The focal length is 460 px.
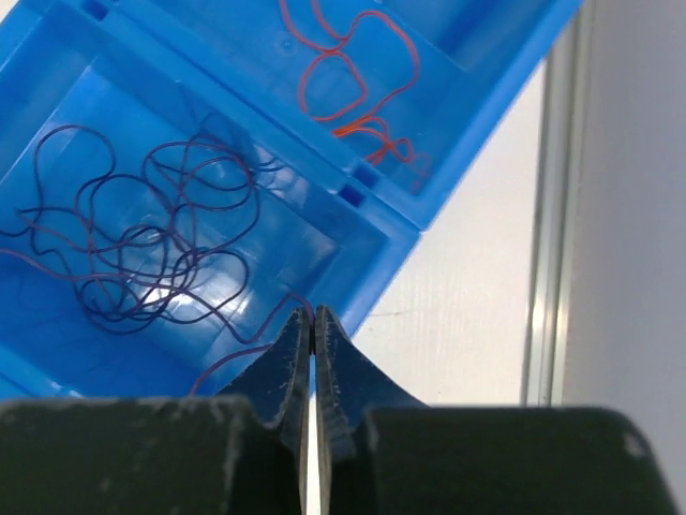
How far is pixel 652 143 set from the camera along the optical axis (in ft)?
0.977

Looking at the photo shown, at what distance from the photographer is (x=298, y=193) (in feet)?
0.849

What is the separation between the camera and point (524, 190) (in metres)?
0.340

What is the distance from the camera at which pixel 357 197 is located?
212 millimetres

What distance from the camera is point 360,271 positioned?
224 mm

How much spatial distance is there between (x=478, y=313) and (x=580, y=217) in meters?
0.105

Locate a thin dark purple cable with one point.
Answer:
[225,358]

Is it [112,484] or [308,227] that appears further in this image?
[308,227]

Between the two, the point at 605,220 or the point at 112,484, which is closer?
the point at 112,484

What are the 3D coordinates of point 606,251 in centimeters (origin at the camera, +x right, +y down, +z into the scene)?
(18.1, -0.4, 32.8)

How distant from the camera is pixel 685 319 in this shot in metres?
0.268

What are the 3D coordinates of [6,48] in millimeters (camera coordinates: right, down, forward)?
(-179, -111, 235)

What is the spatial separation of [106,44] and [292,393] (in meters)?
0.207

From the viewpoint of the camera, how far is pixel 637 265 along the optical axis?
0.302 meters

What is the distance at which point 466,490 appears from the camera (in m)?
0.030

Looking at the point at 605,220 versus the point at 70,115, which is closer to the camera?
the point at 70,115

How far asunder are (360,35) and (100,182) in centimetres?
20.0

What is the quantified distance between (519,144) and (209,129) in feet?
0.719

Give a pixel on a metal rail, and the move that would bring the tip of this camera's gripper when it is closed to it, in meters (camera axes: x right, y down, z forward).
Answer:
(548, 216), offset (0.158, -0.049, 0.194)
